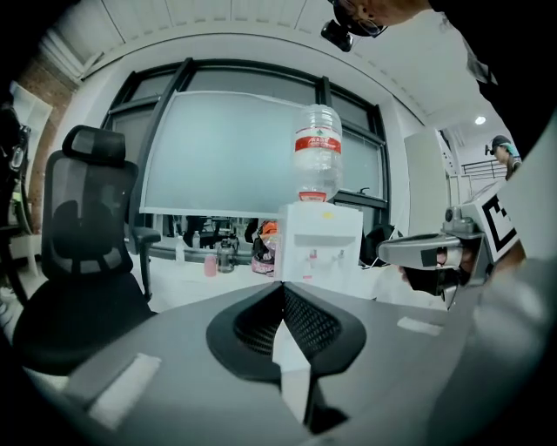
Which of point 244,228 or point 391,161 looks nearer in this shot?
point 244,228

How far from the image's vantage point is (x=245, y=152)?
3.282 feet

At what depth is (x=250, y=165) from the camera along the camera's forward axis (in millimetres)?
1017

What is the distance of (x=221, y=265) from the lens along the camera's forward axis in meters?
0.811

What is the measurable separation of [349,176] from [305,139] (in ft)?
3.300

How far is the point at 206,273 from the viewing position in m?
0.723

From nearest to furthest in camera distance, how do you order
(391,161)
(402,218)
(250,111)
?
(250,111)
(402,218)
(391,161)

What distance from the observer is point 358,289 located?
0.912m

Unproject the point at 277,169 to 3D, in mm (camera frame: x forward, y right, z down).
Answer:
(1072, -26, -432)

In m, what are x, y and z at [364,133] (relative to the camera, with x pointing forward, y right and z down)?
(1.198, 0.966, -0.998)

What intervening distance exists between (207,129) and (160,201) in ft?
2.371

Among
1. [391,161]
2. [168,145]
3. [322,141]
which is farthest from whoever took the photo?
[391,161]

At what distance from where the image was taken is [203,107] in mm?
874

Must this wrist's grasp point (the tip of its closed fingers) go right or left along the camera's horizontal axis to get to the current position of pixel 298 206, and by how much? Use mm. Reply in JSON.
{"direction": "right", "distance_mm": 50}

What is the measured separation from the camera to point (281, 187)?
3.580ft

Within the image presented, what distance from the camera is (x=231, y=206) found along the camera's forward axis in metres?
1.006

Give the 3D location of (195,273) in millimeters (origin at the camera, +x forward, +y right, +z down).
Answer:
(719, -541, 343)

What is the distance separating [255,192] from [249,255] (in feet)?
1.720

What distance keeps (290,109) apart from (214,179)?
1.002m

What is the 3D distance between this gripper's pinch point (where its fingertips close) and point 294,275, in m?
0.363

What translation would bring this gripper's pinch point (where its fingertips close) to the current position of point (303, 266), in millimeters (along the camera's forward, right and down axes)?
(337, 73, 109)

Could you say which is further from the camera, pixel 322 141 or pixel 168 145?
pixel 168 145

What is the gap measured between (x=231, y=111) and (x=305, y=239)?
126.7 cm

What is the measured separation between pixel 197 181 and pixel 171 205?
0.954ft

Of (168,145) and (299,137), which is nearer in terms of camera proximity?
(299,137)

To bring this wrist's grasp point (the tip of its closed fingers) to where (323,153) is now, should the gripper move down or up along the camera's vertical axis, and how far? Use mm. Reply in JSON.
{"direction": "up", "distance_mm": 305}

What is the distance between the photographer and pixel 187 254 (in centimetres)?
90.4
